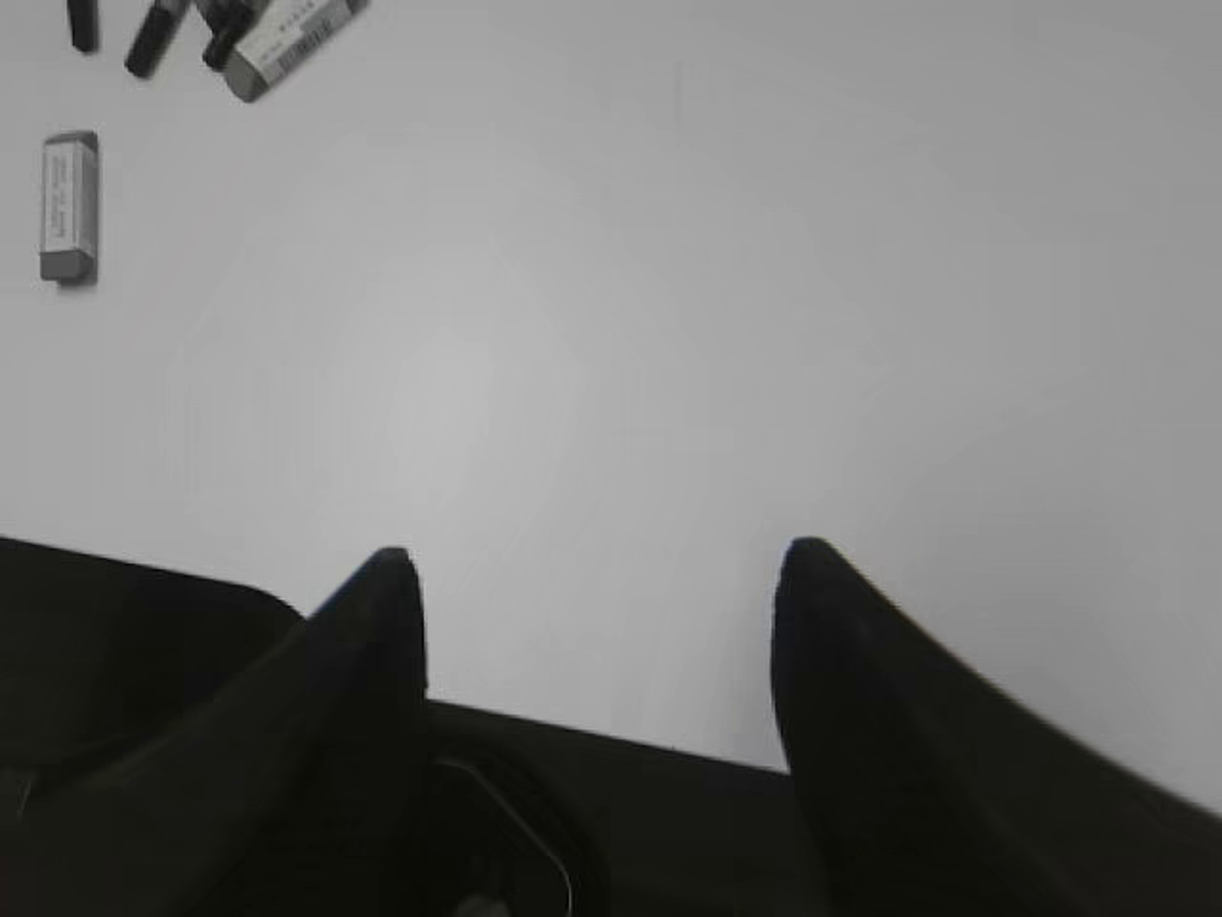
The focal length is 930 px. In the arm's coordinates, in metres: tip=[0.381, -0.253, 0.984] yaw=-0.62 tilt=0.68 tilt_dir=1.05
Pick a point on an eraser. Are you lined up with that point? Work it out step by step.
Eraser: at (67, 203)
Where the gripper would land if lowered straight down: (645, 645)
Error right in the image ~ -0.199 m
Error up in the image ~ 0.155 m
Image right, in the arm's axes = (cos(yaw), sin(yaw)) = (cos(-0.62), sin(-0.62)) = (0.814, -0.581)
Image up, in the arm's axes = (-sin(yaw), cos(yaw)) = (0.581, 0.814)
Move = error right * image right + error up * image up = -0.199 * (0.814, -0.581) + 0.155 * (0.581, 0.814) = (-0.072, 0.242) m
Target = tip + move = (0.381, -0.253) + (-0.072, 0.242) = (0.309, -0.011) m
Distance to move = sqrt((-0.072)**2 + 0.242**2) = 0.252 m
Lined up (within 0.02 m)? 0.252 >= 0.02, so no
